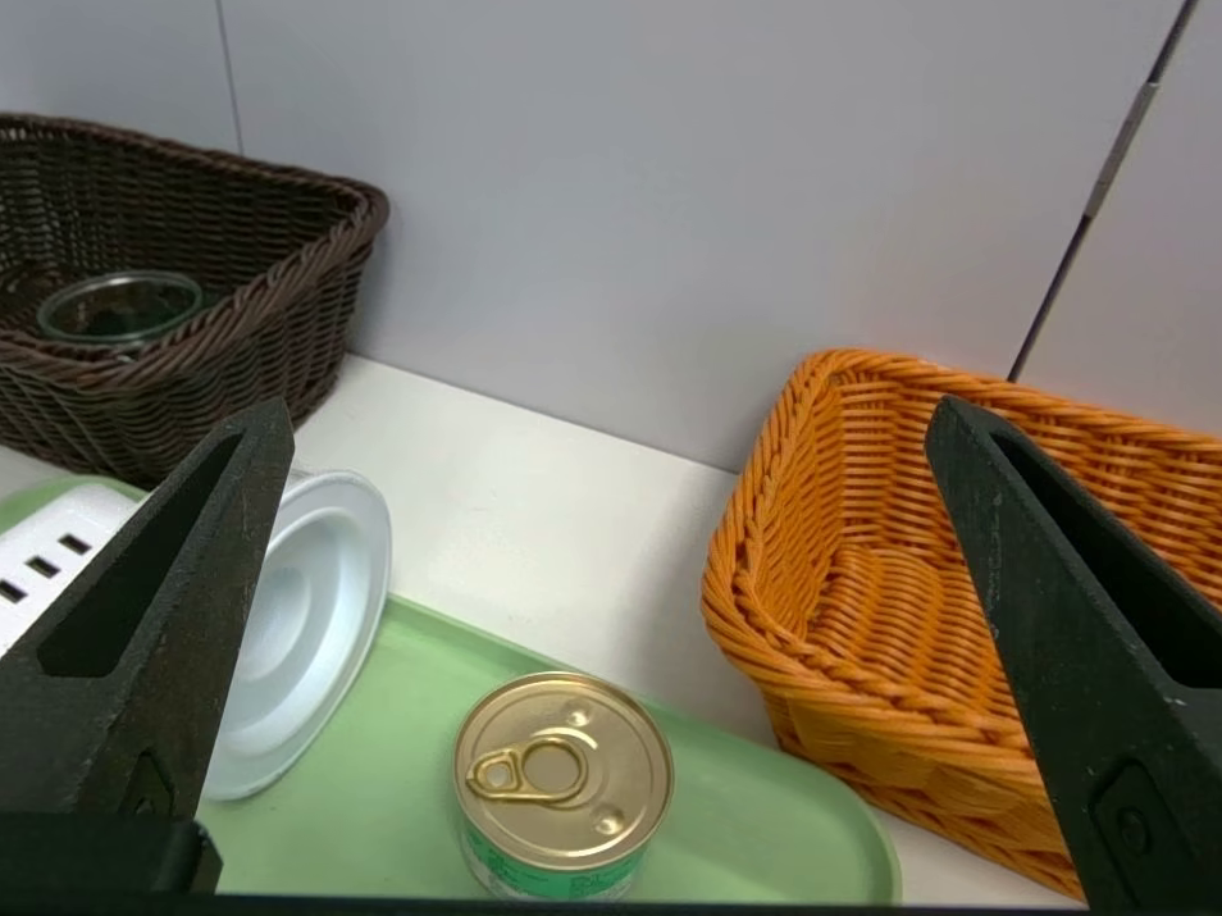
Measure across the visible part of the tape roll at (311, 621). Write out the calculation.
Actual size ~ 10.9 cm
Edge pixels: (272, 784), (352, 474)
Apparent size = sqrt((352 - 272)**2 + (784 - 474)**2) = 320 px
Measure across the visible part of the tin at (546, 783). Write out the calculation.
Actual size ~ 6.4 cm
Edge pixels: (453, 777), (671, 793)
Apparent size = sqrt((671 - 453)**2 + (793 - 777)**2) = 219 px
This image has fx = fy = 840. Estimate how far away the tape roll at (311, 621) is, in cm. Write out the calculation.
Distance = focal length * actual size / apparent size = 840 * 10.9 / 320 = 28.6 cm
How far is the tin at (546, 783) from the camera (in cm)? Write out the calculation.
Distance = focal length * actual size / apparent size = 840 * 6.4 / 219 = 24.5 cm
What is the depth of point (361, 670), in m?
0.331
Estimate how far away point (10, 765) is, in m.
0.068
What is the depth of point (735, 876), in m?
0.271
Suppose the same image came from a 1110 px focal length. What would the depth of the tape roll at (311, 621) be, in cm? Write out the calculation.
Distance = focal length * actual size / apparent size = 1110 * 10.9 / 320 = 37.8 cm
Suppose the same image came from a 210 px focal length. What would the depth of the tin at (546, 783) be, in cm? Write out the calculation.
Distance = focal length * actual size / apparent size = 210 * 6.4 / 219 = 6.1 cm
